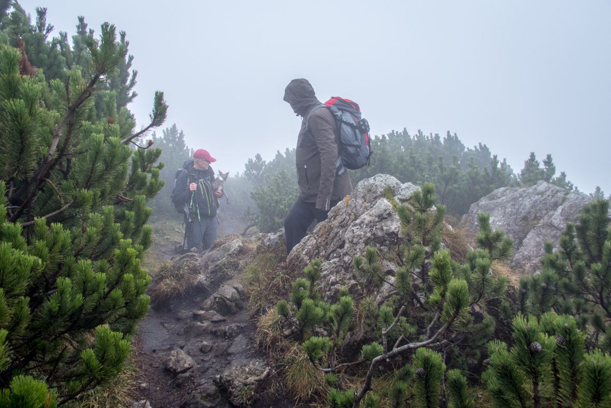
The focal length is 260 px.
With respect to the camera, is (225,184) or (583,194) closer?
(583,194)

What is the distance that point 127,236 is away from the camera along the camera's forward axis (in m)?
2.48

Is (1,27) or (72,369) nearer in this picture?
(72,369)

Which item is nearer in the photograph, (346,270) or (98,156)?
(98,156)

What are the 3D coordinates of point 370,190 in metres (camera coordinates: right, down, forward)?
(1.14, -0.24, 4.50)

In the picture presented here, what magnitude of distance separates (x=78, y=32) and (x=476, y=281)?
929 centimetres

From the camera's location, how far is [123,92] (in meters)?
6.18

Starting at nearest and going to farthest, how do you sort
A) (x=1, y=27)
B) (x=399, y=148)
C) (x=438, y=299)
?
(x=438, y=299)
(x=1, y=27)
(x=399, y=148)

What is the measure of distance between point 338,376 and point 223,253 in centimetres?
472

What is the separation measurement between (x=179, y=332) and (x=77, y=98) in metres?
3.44

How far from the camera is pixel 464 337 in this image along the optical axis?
2.53 metres

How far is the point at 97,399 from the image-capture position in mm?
2283

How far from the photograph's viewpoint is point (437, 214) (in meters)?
2.59

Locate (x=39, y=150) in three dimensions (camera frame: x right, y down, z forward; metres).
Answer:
(-1.98, -0.40, 1.92)

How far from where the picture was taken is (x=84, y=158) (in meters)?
2.19

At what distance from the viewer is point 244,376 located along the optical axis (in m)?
2.72

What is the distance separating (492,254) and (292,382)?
2436mm

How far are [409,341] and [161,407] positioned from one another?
8.11ft

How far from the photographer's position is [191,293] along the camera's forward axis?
5207 mm

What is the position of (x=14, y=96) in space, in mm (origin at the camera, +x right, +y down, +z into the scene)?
(-1947, -718, 1724)

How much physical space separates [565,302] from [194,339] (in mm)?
4516

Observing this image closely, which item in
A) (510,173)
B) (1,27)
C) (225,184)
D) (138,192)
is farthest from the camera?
(225,184)

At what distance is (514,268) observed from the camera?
5.25m
